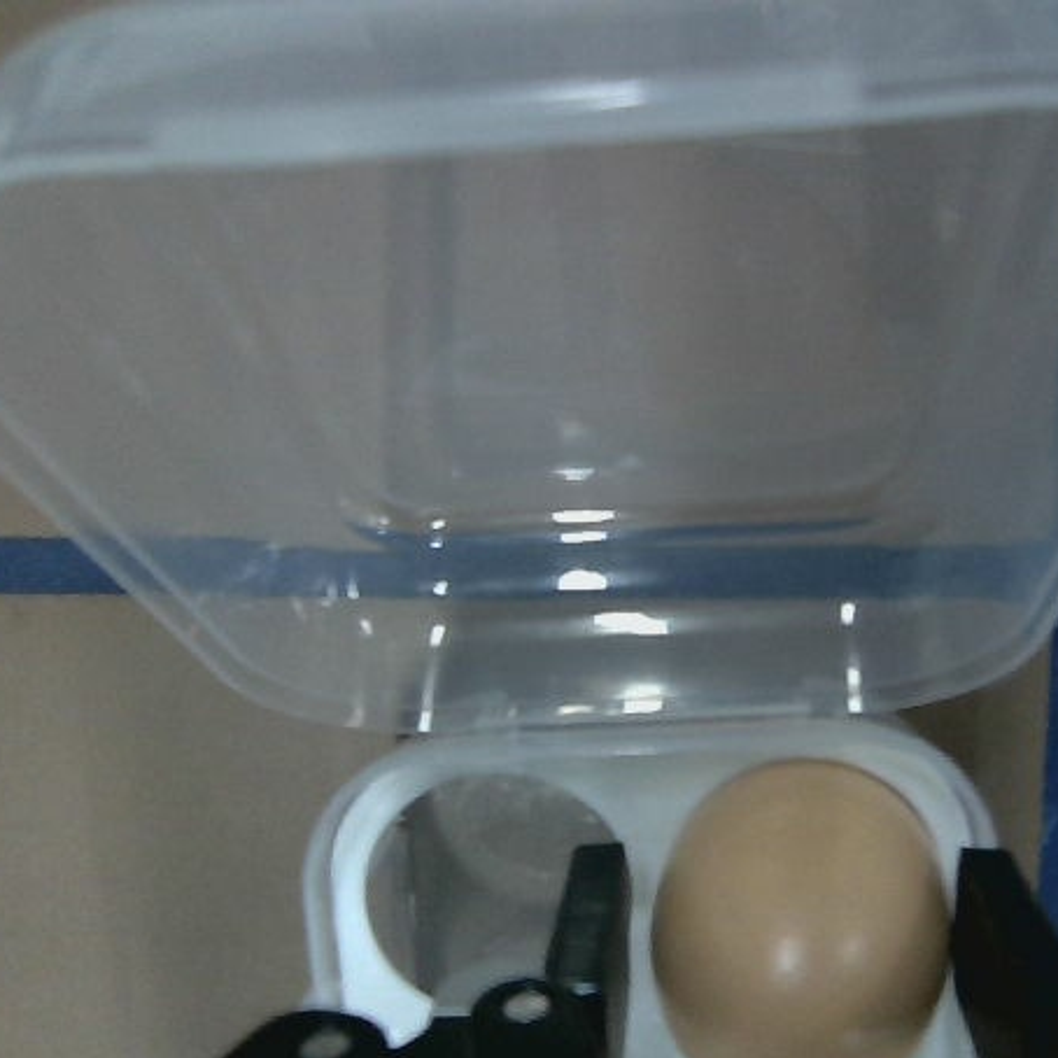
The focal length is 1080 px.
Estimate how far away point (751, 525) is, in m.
0.181
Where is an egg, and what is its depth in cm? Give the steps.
Pixel: (800, 930)
Edges: (653, 939), (947, 939)
Size in the image = 947 - 653 = 294 px
Actual size ≈ 3.9 cm
Distance from the camera = focal length · actual size / size in the image = 1080 · 3.9 / 294 = 14.3 cm
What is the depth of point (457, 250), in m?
0.175
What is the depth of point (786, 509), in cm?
18.1
